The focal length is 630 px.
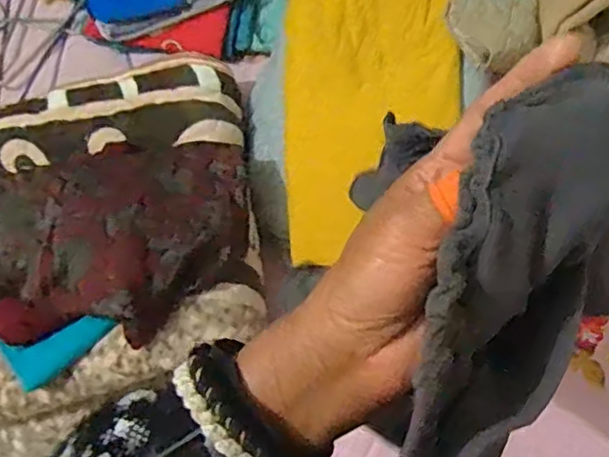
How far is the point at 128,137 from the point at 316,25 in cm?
32.1

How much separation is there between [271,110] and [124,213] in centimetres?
30.8

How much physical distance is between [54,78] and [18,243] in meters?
0.456

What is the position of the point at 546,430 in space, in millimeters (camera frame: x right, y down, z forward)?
(353, 294, 846)

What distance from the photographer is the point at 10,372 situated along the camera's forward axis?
87.1 centimetres

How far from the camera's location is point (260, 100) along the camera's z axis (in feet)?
3.337

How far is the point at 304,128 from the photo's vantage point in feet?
3.172

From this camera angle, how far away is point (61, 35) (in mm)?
1190

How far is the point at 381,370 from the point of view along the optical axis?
25.6cm

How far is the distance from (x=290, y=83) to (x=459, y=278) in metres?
0.799

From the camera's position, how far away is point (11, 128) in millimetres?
1022

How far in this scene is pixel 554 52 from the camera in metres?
0.227

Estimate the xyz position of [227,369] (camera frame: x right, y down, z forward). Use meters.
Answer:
(-0.031, 0.061, 0.274)

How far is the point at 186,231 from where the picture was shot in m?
0.833

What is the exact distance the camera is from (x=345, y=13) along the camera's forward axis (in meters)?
0.990

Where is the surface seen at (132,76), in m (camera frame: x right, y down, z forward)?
(-0.244, -0.221, 1.020)
